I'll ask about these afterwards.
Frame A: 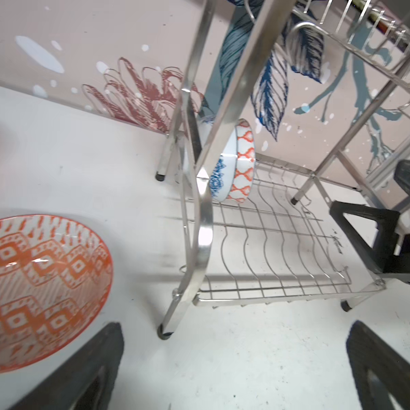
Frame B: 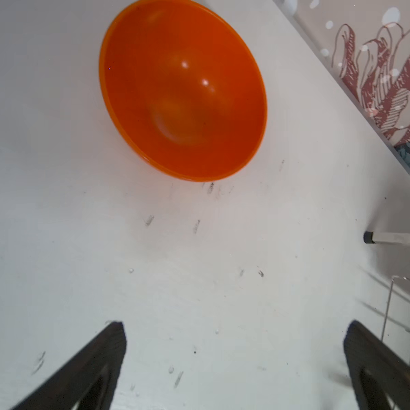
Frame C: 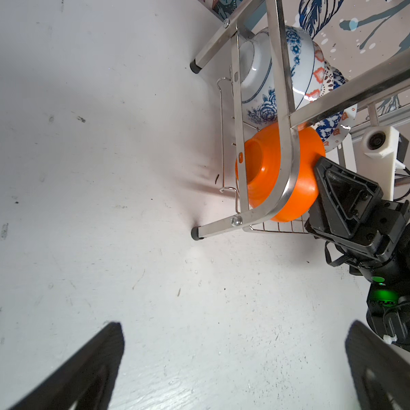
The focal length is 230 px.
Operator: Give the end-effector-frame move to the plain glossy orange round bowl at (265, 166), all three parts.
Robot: 3.4cm to the right, 1.4cm up, 15.2cm forward
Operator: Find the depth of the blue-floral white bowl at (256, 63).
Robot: about 25.1cm
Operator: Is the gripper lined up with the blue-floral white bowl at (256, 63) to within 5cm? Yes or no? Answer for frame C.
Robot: no
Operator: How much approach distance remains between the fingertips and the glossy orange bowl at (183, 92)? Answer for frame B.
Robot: about 15.0cm
